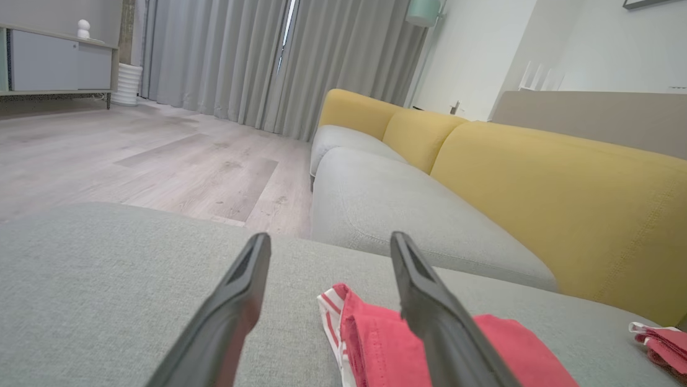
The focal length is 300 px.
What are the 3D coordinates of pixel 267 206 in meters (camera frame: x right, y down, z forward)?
(-0.372, 0.062, 1.468)

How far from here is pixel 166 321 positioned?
0.220 m

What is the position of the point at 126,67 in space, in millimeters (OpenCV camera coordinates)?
(-1900, -1104, 2591)

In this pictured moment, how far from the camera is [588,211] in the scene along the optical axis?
2.498 feet

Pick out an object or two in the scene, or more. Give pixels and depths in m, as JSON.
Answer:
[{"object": "garment", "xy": [378, 354], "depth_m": 0.195}]

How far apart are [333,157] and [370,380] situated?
1235 mm

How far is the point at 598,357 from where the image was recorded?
13.33 inches

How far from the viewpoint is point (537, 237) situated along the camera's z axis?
878 mm

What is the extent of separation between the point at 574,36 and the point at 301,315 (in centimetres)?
220.3

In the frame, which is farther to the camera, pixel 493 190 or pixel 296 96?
pixel 296 96

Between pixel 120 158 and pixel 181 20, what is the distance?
2477 millimetres

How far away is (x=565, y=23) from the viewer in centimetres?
175.8

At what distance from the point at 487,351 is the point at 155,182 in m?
1.573

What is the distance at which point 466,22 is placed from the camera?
255.9 centimetres

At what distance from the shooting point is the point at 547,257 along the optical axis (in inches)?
32.44

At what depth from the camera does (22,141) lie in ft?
4.420

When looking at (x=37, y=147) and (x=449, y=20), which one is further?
(x=449, y=20)

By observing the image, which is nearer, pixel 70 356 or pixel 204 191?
pixel 70 356
